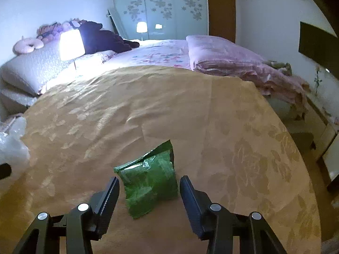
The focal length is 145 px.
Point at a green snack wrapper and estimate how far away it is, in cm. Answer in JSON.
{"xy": [148, 176], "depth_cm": 11.7}
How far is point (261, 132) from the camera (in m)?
0.168
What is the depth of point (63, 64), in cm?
99.8
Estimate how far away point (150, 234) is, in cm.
10.2
